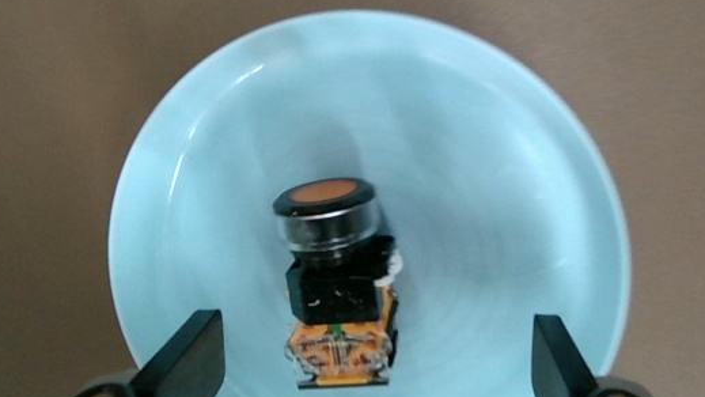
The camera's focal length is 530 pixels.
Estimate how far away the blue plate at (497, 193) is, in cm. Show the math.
Physical size: about 18.1 cm
Edges: (110, 235), (625, 235)
Apparent size = 625 - 110 = 515 px
Depth = focal length * physical size / apparent size = 530 * 18.1 / 515 = 18.6 cm
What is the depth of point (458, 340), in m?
0.201
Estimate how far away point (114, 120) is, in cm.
20.2
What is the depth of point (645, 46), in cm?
18.4
